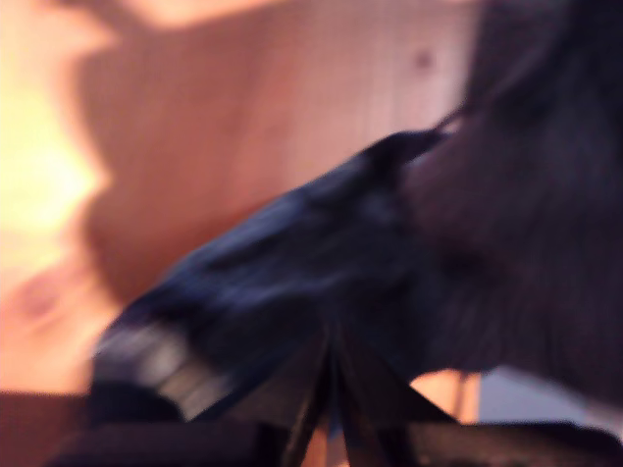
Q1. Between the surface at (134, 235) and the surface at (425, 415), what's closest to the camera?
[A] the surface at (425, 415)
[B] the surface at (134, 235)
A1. A

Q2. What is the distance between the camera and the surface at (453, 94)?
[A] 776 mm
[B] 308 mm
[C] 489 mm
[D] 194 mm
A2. D

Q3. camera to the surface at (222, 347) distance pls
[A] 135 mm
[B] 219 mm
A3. A

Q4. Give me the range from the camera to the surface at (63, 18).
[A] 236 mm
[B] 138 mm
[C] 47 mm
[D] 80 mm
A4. B

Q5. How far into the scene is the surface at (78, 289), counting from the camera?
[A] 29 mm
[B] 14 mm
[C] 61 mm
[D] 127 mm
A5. D

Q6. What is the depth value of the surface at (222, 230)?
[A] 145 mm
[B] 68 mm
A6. A

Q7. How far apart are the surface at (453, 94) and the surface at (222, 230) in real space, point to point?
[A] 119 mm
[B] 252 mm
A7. A

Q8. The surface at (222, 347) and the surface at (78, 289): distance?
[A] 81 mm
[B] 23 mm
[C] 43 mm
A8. C

